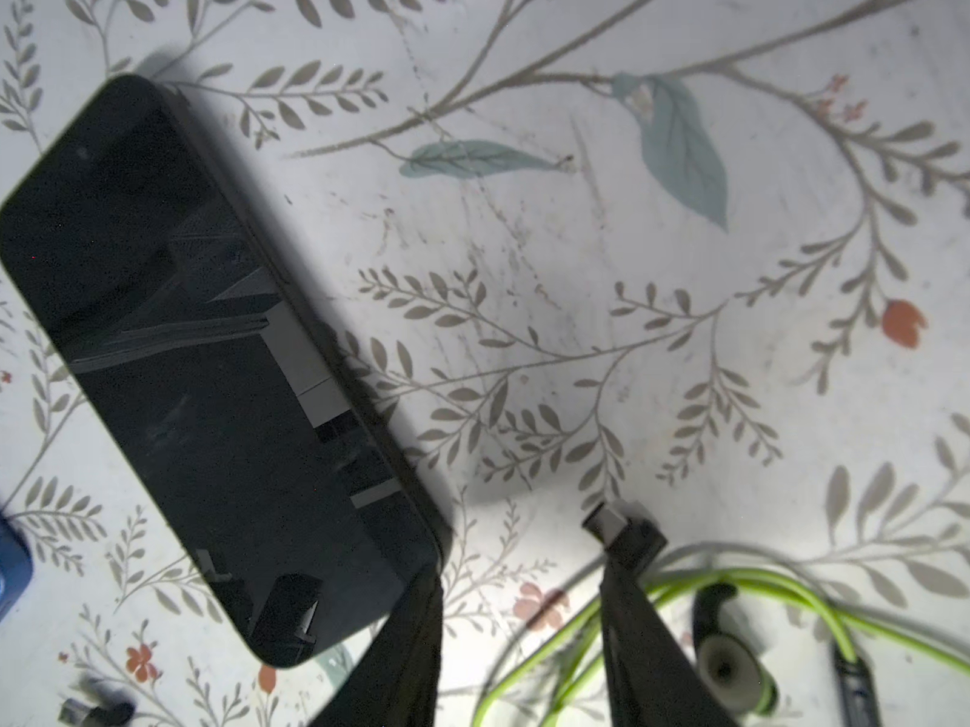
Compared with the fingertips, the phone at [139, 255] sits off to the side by 10.6cm to the left.
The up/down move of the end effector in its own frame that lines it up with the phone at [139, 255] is 6.1cm up.
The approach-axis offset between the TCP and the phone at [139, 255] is 4.7cm.
